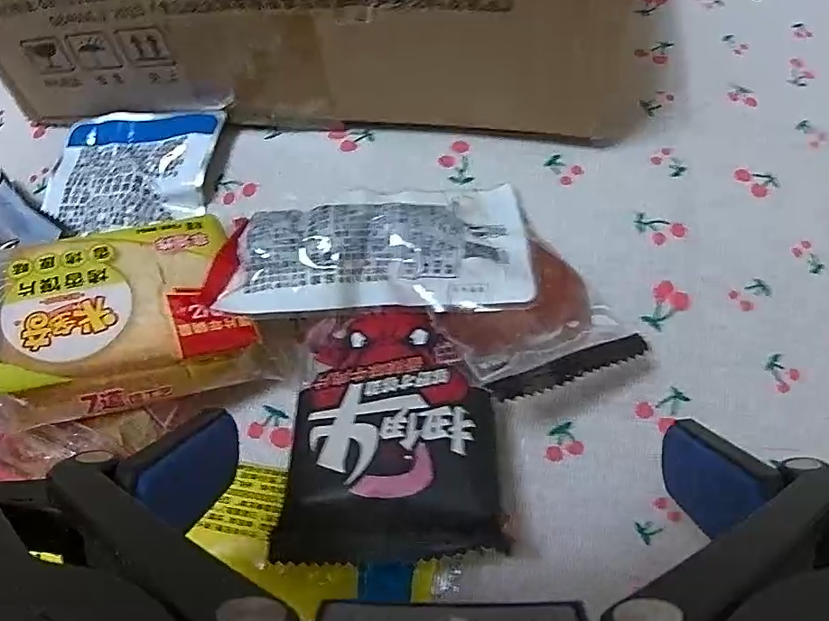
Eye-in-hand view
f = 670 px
the on-screen vertical direction for getting the black-red packet seen at (x=398, y=458) to the blue-white pouch seen at (x=140, y=165) is up
Left/right direction to push the blue-white pouch seen at (x=140, y=165) to the black-red packet seen at (x=398, y=458): right.
direction to move the yellow toast pack seen at (x=105, y=314) to reach the low cardboard box seen at (x=330, y=43), left or right: right
The way the black-red packet seen at (x=398, y=458) must go, vertically in the frame, to land at the low cardboard box seen at (x=330, y=43) is up.
